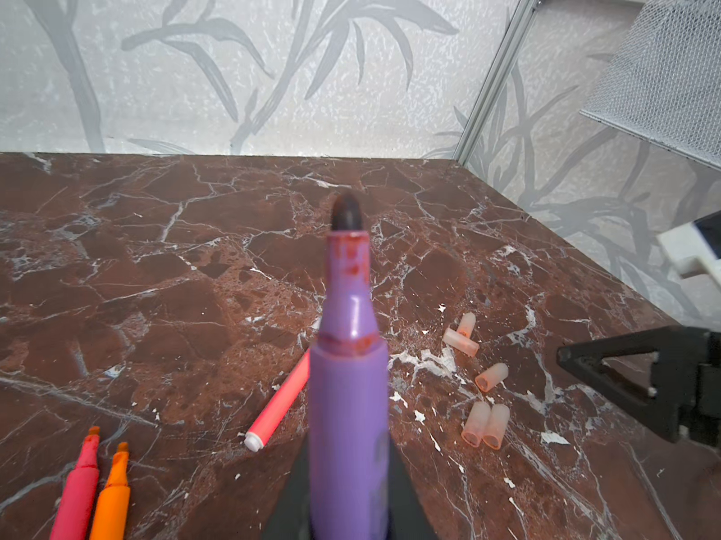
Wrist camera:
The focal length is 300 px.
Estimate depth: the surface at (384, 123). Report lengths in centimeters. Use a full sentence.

The surface at (384, 123) sits 69.2 centimeters from the camera.

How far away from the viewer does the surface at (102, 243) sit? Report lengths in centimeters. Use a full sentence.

The estimated depth of the surface at (102, 243) from the camera is 31.4 centimeters.

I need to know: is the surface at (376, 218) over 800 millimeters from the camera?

no

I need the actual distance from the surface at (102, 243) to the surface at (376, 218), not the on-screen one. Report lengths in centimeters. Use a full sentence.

The distance of the surface at (102, 243) from the surface at (376, 218) is about 35.4 centimeters.

